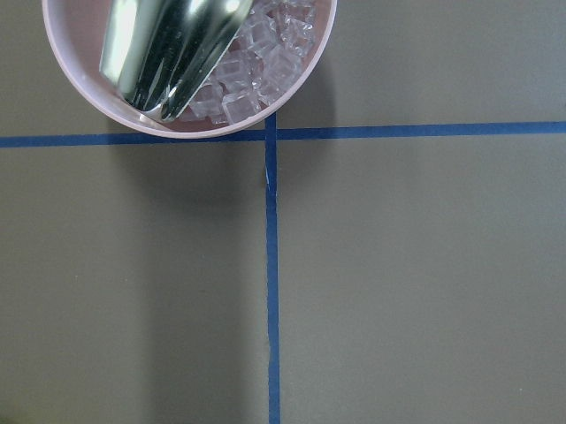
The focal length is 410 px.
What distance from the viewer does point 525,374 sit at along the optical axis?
35.5 centimetres

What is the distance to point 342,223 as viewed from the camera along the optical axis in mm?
362

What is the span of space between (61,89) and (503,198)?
40.9 centimetres

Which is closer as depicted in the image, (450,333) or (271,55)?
(271,55)

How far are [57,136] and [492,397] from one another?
453 mm

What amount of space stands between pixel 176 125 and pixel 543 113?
0.311m

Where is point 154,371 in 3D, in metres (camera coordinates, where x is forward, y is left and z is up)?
(0.369, 0.117, -0.146)

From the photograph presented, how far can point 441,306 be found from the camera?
358 mm

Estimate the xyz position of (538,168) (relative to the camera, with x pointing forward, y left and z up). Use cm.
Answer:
(35.5, -22.1, 3.7)

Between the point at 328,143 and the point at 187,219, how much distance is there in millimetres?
144

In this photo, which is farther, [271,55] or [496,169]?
[496,169]

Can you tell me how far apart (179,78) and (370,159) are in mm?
172

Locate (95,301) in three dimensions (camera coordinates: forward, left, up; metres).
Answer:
(0.372, 0.171, -0.083)

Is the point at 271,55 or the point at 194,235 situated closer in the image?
the point at 271,55

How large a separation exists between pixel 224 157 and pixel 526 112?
0.879ft

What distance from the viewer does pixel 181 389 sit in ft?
1.208

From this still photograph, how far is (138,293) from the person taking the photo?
37.0 cm

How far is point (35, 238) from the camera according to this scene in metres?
0.374

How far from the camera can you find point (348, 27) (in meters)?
0.361

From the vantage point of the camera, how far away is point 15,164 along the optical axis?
0.376 meters

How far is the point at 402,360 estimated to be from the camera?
360 mm
